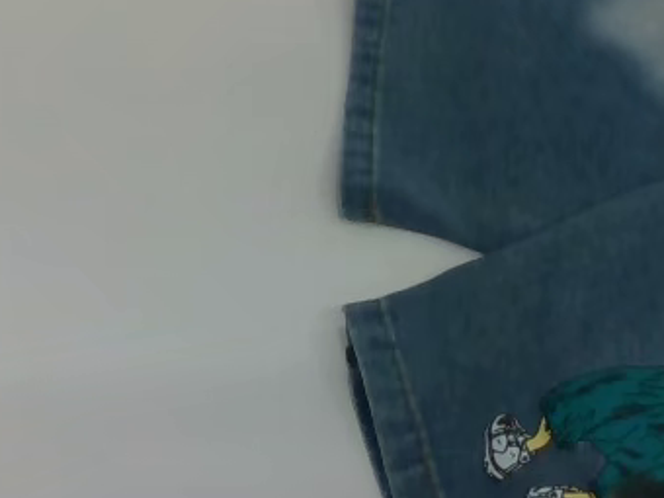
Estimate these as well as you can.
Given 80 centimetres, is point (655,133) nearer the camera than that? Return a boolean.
true

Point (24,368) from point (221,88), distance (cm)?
17.7

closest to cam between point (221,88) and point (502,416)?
point (502,416)

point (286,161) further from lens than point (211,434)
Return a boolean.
true

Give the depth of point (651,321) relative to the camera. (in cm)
49.7

